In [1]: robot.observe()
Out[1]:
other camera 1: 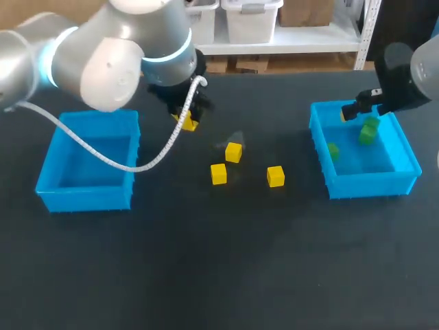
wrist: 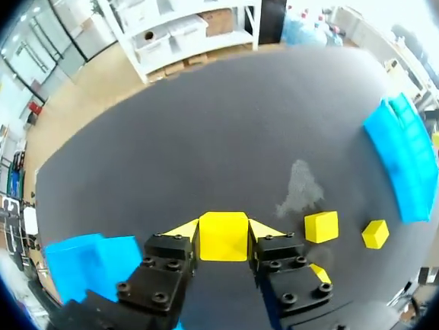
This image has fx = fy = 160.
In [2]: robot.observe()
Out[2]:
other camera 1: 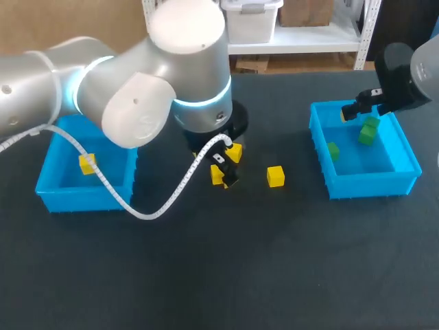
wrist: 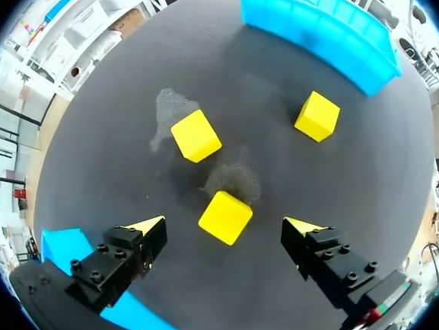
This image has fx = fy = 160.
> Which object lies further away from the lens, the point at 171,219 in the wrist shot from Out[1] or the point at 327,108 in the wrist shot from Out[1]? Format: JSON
{"estimate": "point at 327,108 in the wrist shot from Out[1]"}
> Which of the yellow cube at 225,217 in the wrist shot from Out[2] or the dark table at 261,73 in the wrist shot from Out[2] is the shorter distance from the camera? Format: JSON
{"estimate": "yellow cube"}
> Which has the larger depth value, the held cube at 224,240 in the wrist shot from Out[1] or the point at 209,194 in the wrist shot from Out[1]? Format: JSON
{"estimate": "point at 209,194 in the wrist shot from Out[1]"}
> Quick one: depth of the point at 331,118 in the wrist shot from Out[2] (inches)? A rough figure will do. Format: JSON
{"estimate_in": 4}
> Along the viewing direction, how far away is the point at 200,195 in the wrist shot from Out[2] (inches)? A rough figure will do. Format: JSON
{"estimate_in": 6}
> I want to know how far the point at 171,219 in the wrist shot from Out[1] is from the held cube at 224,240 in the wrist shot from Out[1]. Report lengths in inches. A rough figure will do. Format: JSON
{"estimate_in": 4}
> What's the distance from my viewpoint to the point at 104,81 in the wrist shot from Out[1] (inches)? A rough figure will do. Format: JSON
{"estimate_in": 52}
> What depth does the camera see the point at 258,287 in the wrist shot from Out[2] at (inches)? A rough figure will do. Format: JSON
{"estimate_in": 5}
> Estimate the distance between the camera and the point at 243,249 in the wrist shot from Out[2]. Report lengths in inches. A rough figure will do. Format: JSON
{"estimate_in": 5}
